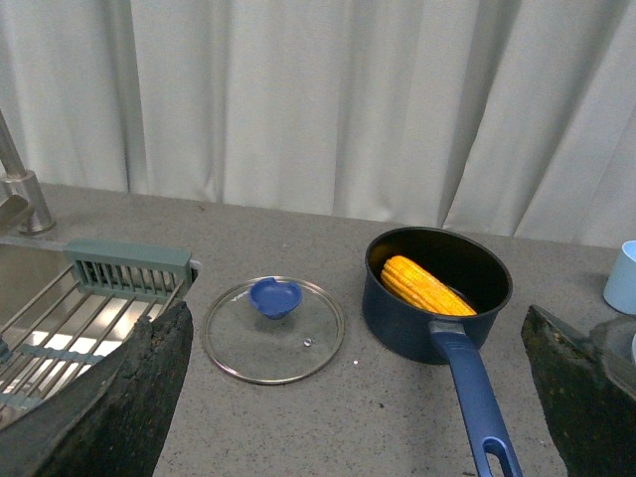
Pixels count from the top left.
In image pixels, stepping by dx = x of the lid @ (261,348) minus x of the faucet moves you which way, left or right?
right
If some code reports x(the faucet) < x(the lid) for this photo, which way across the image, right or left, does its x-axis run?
right
